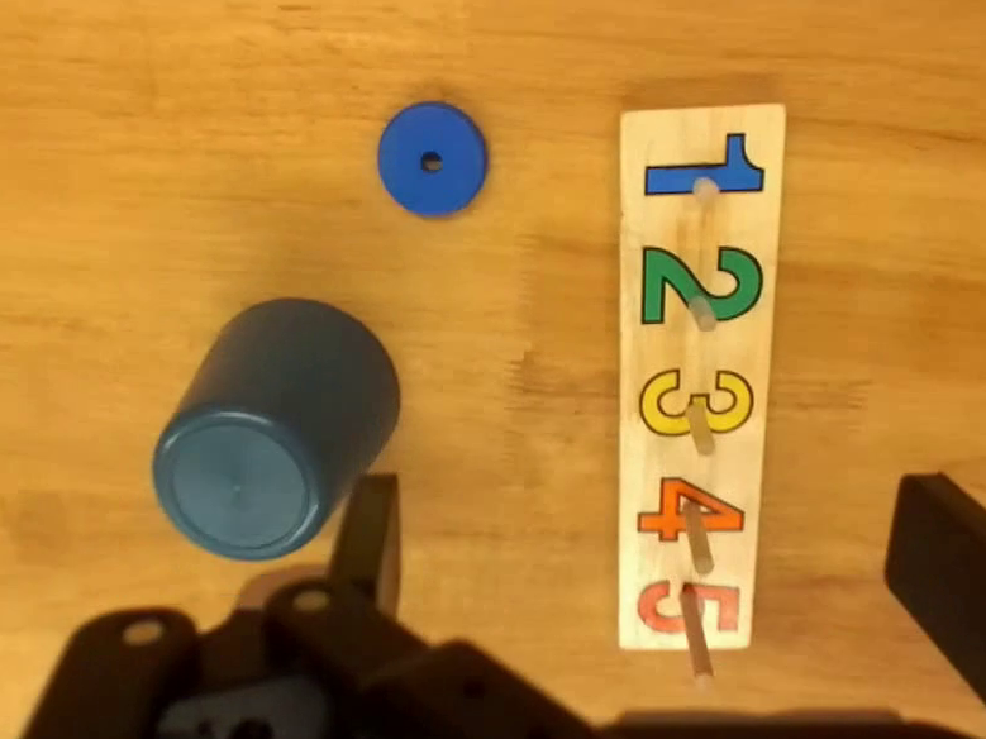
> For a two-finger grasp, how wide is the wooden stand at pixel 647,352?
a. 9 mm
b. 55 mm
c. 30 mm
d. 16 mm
b
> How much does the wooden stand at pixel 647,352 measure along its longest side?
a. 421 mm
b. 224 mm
b
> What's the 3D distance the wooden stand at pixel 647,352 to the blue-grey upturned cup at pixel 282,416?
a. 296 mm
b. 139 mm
b
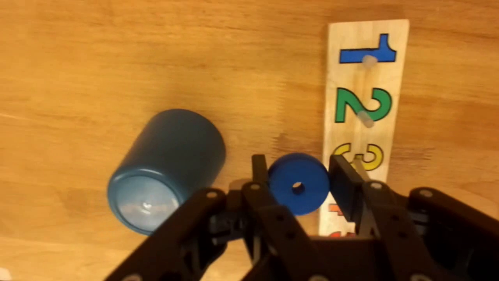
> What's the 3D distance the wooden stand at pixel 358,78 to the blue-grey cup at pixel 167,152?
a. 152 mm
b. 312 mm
a
